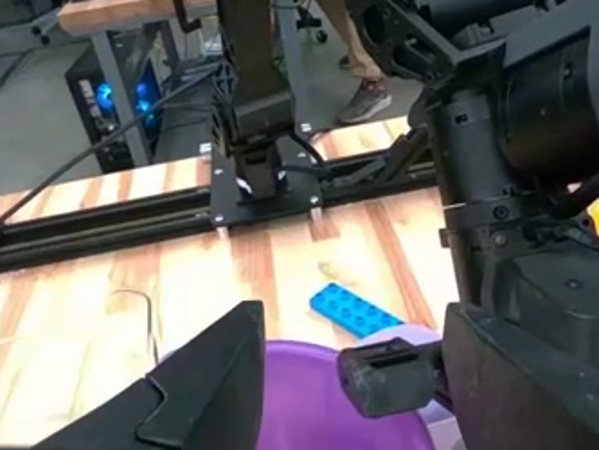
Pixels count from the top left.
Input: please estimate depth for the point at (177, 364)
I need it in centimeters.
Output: about 8 cm
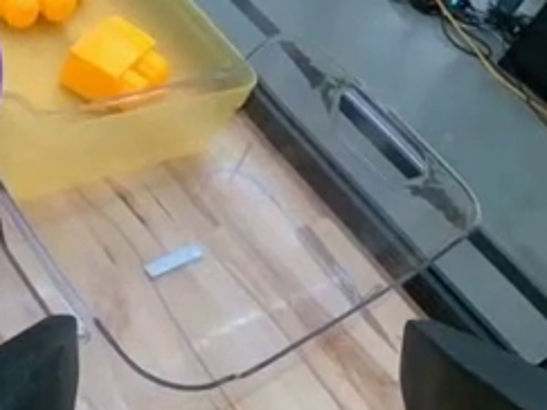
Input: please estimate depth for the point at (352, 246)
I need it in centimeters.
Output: about 53 cm
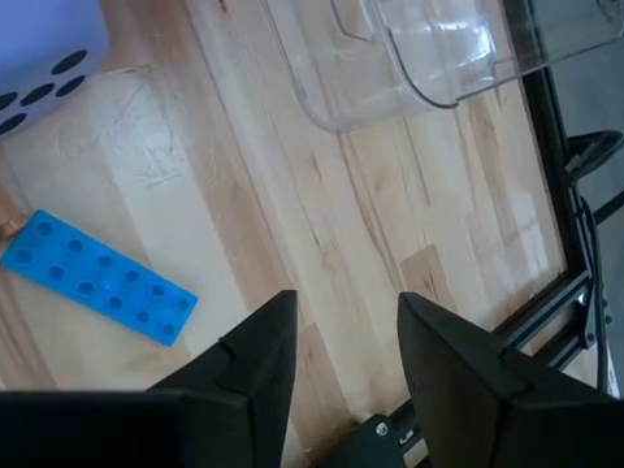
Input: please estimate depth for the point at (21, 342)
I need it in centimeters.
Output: about 21 cm
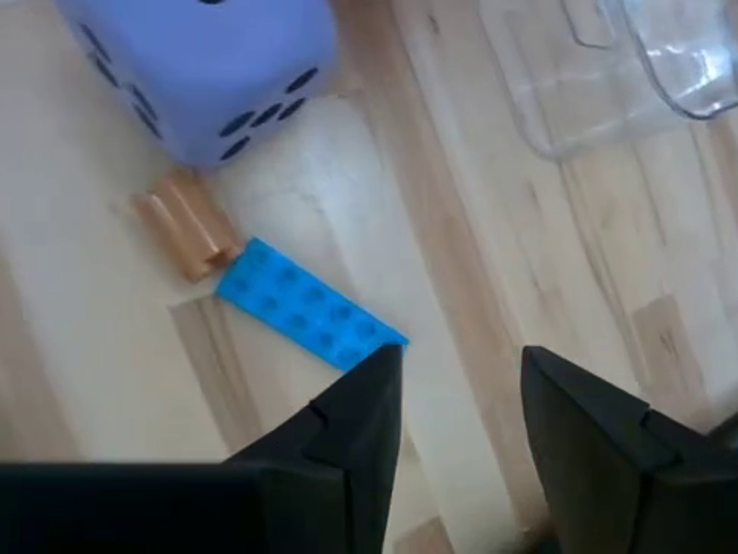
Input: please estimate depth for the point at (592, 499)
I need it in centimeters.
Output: about 7 cm
